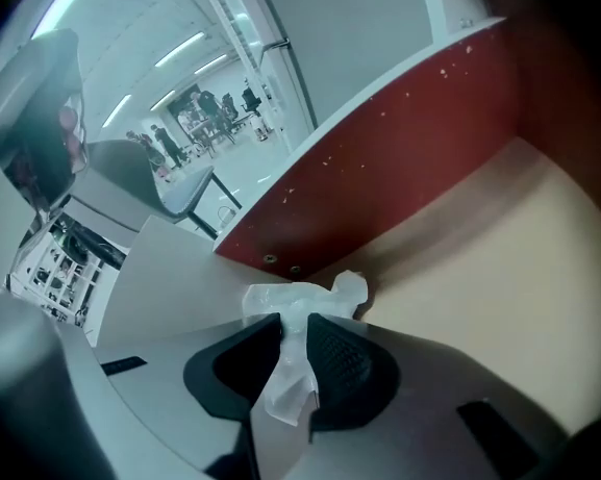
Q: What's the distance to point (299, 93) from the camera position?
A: 0.297 m
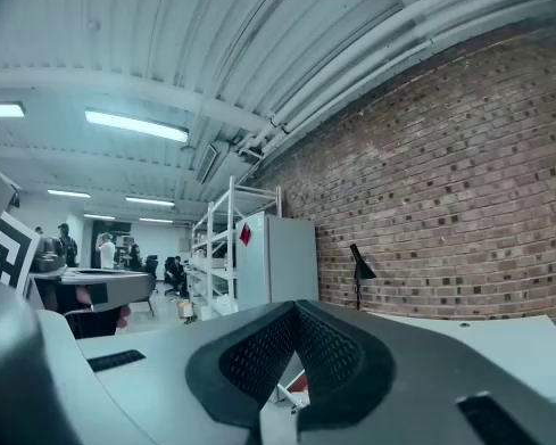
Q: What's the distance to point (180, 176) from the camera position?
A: 3.243 m
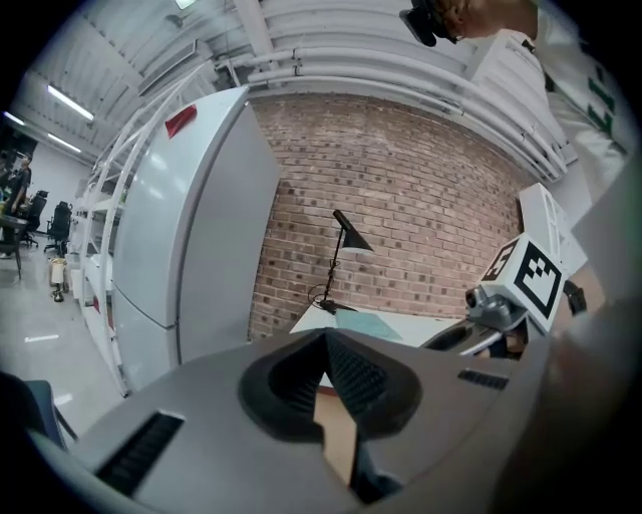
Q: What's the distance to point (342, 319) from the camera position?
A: 0.469 m
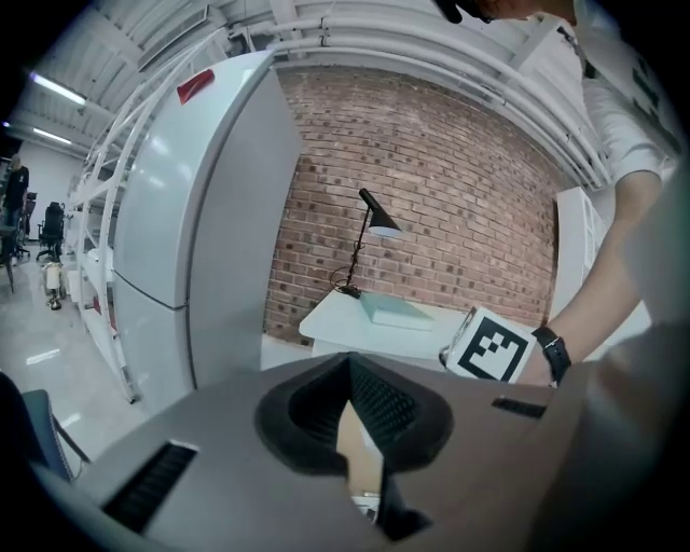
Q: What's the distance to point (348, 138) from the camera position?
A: 0.810 m
